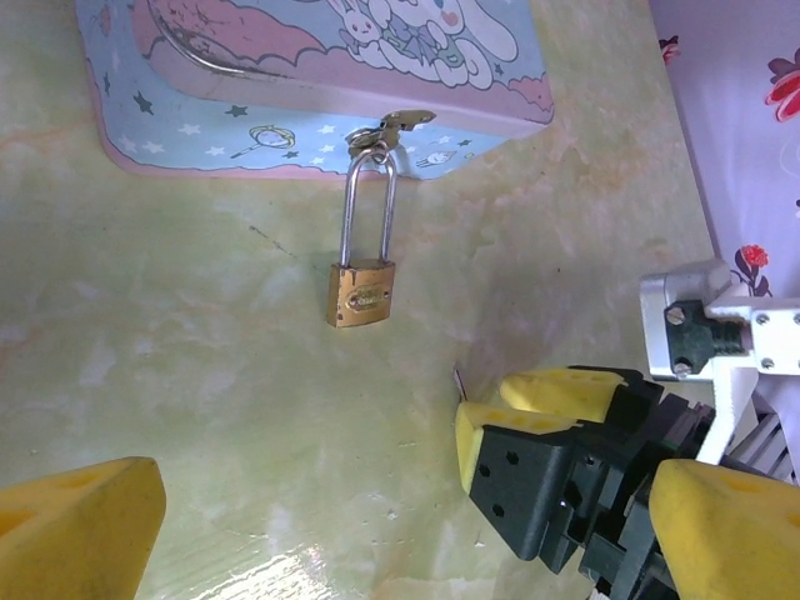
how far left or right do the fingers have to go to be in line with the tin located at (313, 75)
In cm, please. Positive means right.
-2.7

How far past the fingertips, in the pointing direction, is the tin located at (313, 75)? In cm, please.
8.1

